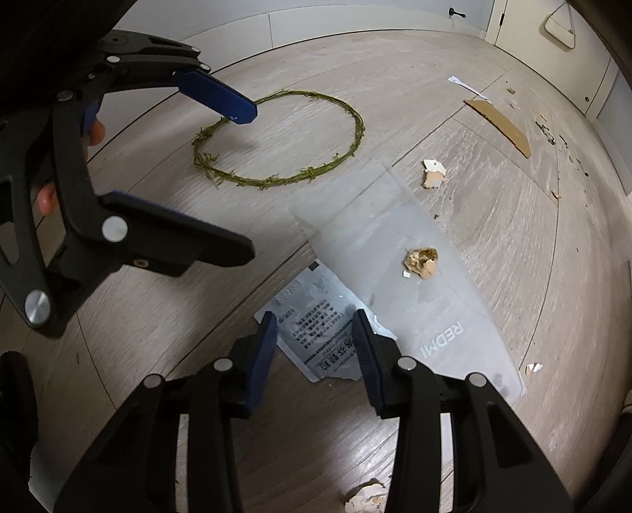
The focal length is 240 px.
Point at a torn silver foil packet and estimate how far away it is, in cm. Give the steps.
Location: (316, 323)
Endpoints: (291, 361), (359, 298)
Span in pixels = sqrt((359 - 291)^2 + (361 - 298)^2) = 93 px
Physical span: about 4.9 cm
Depth = focal length * physical span / span in pixels = 240 * 4.9 / 93 = 12.6 cm
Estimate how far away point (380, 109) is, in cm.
20.3
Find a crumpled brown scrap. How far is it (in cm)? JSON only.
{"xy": [420, 262], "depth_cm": 13.3}
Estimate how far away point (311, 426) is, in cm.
10.2
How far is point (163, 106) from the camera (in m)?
0.236
